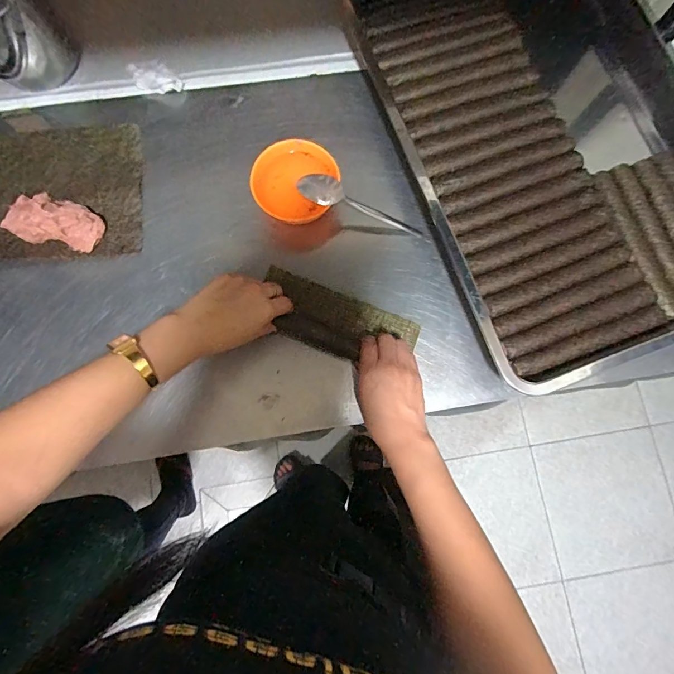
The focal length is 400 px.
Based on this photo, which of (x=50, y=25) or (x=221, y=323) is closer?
(x=221, y=323)

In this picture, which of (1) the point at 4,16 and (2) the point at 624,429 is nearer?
(1) the point at 4,16

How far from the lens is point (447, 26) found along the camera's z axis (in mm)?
535

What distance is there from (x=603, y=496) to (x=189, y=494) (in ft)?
4.200

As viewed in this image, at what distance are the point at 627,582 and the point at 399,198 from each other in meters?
1.397

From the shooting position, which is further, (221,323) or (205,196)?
(205,196)

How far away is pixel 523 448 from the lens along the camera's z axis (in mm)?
1261

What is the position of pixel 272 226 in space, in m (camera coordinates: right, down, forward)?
(-0.083, -0.143, 0.513)

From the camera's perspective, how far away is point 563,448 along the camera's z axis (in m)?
1.264

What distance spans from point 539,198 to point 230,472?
110.4 cm

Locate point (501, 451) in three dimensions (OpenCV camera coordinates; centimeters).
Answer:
(52.6, 36.6, 126.3)

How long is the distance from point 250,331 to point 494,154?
393mm

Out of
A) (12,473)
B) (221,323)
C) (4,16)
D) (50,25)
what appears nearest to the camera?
(12,473)

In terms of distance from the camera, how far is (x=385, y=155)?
1.770ft

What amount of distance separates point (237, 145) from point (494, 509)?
124.2 cm

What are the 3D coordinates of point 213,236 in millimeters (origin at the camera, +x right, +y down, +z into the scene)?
(-157, -129, 507)

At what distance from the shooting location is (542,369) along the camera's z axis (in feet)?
1.508

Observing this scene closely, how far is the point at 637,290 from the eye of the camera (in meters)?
0.485

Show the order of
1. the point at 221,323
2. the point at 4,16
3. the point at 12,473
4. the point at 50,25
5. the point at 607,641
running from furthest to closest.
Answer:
the point at 607,641 → the point at 50,25 → the point at 4,16 → the point at 221,323 → the point at 12,473

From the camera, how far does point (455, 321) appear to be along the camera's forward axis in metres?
0.497

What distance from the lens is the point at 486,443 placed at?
1.270m

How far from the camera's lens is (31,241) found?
0.486 meters

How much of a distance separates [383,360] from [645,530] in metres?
1.345
